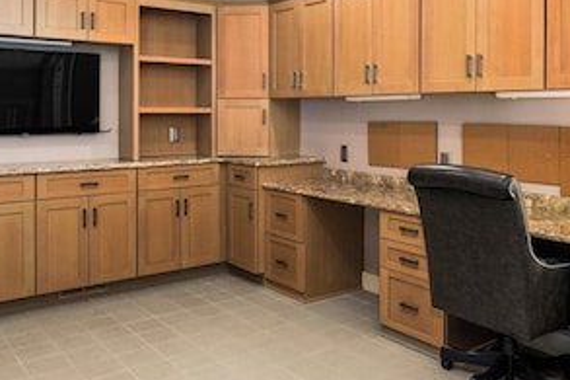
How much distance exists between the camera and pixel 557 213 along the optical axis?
326cm

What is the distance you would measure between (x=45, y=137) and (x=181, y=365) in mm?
2238

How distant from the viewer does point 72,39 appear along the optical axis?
4286 millimetres

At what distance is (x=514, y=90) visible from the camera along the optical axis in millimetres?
3071

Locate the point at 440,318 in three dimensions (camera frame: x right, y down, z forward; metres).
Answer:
(0.83, 0.67, 3.26)

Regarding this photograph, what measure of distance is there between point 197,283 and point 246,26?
6.87 feet

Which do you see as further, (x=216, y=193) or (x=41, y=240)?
(x=216, y=193)

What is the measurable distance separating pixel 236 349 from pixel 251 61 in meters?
2.39

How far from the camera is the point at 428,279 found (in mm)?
3116

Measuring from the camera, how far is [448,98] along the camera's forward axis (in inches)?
151

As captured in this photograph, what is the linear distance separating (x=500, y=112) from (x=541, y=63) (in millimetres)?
645

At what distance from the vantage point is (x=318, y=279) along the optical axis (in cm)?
435

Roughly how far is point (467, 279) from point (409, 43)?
4.98 feet

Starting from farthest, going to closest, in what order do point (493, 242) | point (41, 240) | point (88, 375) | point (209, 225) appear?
1. point (209, 225)
2. point (41, 240)
3. point (88, 375)
4. point (493, 242)

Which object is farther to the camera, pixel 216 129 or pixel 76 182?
pixel 216 129

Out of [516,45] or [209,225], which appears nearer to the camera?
[516,45]

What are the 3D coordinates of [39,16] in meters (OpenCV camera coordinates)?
(-1.71, -1.21, 4.10)

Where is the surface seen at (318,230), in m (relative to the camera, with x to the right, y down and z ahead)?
(0.24, 0.27, 4.31)

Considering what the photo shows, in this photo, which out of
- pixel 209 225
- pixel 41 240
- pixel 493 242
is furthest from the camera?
pixel 209 225

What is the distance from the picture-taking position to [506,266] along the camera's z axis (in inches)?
103

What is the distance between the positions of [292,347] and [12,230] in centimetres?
197

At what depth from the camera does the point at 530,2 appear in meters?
2.92

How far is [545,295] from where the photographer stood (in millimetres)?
2636
